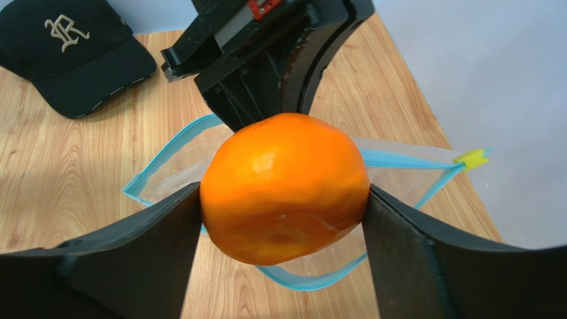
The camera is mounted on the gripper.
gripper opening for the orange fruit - 7.6cm.
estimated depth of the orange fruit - 10.6cm.
